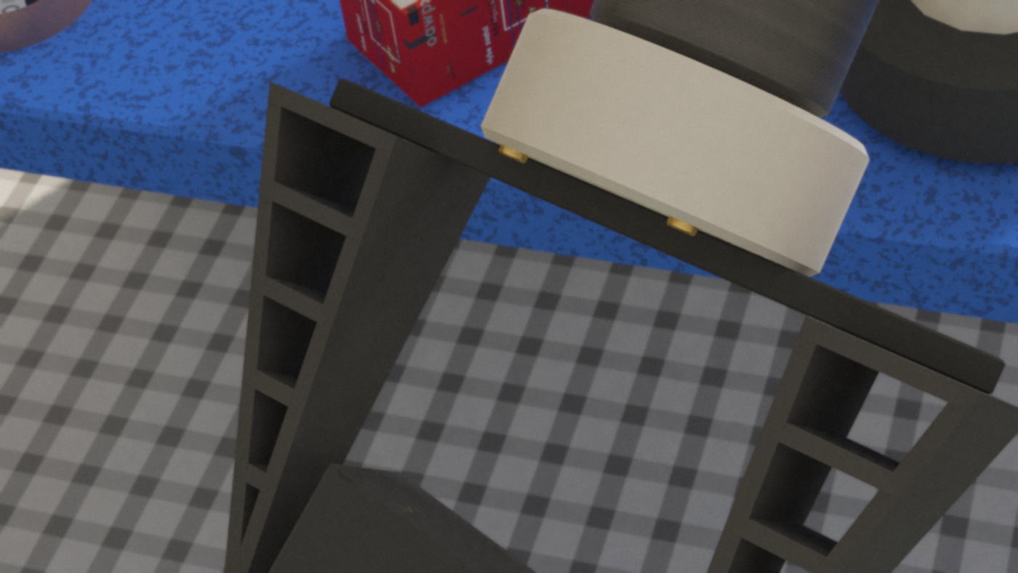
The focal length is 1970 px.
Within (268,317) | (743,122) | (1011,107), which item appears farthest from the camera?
(1011,107)

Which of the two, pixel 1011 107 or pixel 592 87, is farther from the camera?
pixel 1011 107

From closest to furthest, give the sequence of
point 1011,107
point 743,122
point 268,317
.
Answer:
1. point 743,122
2. point 268,317
3. point 1011,107

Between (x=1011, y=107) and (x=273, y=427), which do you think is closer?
(x=273, y=427)

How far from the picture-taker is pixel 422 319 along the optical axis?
1642mm

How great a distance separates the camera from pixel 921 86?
0.536 m

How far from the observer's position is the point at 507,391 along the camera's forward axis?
1579 millimetres

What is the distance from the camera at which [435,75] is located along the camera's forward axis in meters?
0.588

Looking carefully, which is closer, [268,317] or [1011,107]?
[268,317]

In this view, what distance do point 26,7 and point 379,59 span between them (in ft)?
0.384

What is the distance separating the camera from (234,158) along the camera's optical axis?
597 mm

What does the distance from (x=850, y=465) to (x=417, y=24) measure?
0.298 meters

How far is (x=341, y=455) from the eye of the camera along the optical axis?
37.3cm

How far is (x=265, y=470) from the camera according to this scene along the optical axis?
362 mm

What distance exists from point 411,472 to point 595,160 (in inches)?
48.59

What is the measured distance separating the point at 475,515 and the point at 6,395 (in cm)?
42.2

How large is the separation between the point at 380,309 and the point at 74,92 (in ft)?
0.924

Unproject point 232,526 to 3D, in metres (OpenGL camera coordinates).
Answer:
(-0.051, -0.044, -0.364)

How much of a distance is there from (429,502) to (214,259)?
1377 millimetres

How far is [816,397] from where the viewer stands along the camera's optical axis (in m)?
0.316

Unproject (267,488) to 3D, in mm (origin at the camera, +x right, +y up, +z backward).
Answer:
(-44, -37, -359)

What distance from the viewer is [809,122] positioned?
31.5 centimetres

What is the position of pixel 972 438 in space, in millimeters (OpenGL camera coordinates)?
(72, -24, -307)
